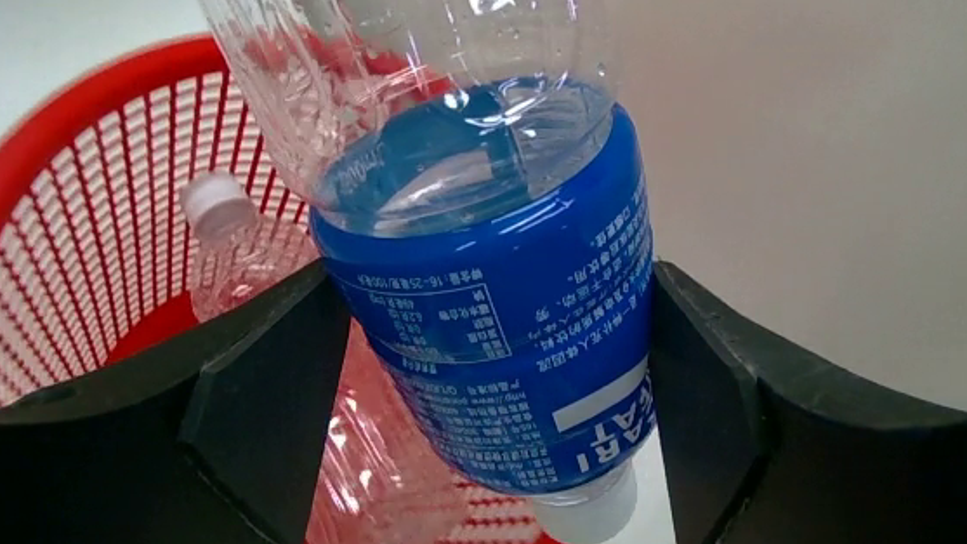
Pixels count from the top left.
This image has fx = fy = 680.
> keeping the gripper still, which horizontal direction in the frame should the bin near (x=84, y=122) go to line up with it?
right
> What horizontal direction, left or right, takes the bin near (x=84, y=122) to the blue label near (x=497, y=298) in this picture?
right
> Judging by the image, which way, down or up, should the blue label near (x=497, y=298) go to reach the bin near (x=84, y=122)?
up
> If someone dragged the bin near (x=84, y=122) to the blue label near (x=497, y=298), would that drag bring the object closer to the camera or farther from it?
closer
